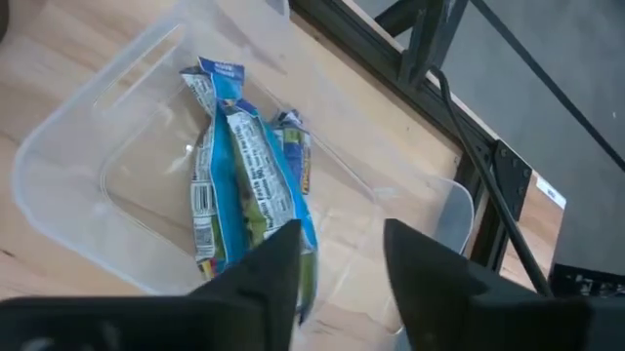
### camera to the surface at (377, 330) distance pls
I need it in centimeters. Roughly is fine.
26 centimeters

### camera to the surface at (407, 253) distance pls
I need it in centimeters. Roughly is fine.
9 centimeters

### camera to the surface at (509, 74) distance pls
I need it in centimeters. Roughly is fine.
178 centimeters

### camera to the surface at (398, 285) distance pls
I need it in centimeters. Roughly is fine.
9 centimeters

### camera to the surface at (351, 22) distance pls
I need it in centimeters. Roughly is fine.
25 centimeters

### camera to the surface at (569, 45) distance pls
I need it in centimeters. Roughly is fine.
208 centimeters

